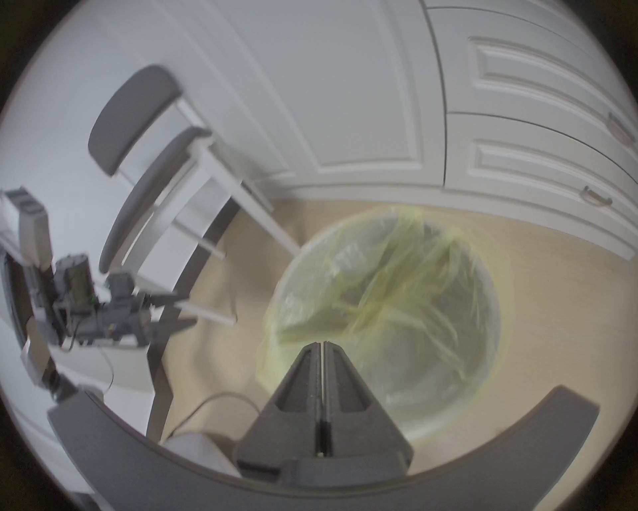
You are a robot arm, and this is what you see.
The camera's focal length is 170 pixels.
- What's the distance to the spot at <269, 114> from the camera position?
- It's 367 mm away.
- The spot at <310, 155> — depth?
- Its depth is about 456 mm.
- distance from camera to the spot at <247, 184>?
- Roughly 638 mm.
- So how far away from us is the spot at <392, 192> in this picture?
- I'd estimate 460 mm.
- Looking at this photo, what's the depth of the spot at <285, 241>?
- About 438 mm from the camera.
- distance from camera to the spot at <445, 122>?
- I'd say 219 mm.
